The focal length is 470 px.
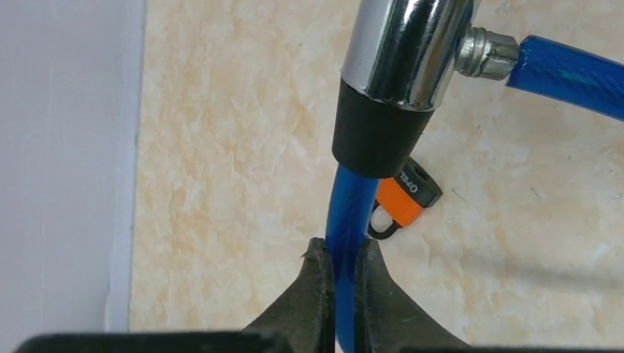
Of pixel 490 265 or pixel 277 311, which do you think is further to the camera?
pixel 490 265

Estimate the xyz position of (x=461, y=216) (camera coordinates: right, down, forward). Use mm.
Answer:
(118, 31, 358)

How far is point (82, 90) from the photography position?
575mm

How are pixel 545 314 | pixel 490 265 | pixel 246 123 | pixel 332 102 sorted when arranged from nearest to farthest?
1. pixel 545 314
2. pixel 490 265
3. pixel 332 102
4. pixel 246 123

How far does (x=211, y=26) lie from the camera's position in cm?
52.6

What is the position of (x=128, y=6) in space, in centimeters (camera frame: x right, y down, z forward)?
(-22.9, -21.2, 60.5)

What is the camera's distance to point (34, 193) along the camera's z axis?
544mm

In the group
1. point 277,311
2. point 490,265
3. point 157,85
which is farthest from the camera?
point 157,85

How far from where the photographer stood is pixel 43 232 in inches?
21.91

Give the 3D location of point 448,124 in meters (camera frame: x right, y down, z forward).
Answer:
(0.109, -0.041, 0.365)

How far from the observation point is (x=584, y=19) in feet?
1.01

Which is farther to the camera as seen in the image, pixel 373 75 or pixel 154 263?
pixel 154 263

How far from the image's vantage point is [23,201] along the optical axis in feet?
1.76

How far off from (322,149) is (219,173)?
0.14 metres

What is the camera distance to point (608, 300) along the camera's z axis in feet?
0.97

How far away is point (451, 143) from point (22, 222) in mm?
472

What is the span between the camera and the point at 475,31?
3.76 inches

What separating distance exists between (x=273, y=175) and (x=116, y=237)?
279 mm

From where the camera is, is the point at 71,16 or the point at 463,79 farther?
the point at 71,16

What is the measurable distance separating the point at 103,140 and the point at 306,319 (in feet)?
1.92

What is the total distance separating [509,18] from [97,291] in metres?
0.58

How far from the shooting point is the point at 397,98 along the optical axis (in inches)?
3.87

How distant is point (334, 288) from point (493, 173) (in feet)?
0.91
